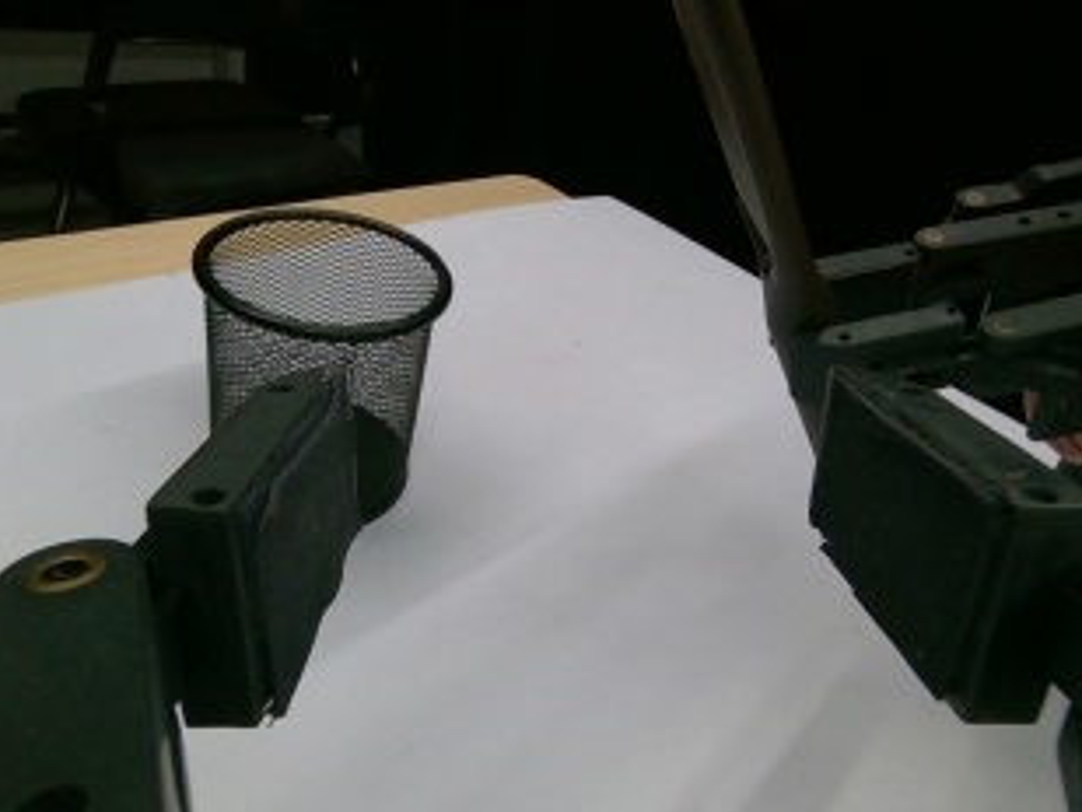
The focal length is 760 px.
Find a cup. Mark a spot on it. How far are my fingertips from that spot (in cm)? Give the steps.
Where the fingertips would meet: pixel (606, 433), depth ~ 11.2 cm
Cup: pixel (323, 288), depth ~ 30.8 cm
Forward = object depth - fingertip depth = 30.8 - 11.2 = 19.6 cm
Right of the fingertips ~ -9.7 cm
Down from the fingertips ~ -5.5 cm
Distance = sqrt(forward**2 + right**2 + down**2) = sqrt(19.6**2 + (-9.7)**2 + (-5.5)**2) = 22.5 cm
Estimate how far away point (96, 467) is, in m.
0.30
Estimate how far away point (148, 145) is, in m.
1.03
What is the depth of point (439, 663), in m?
0.27
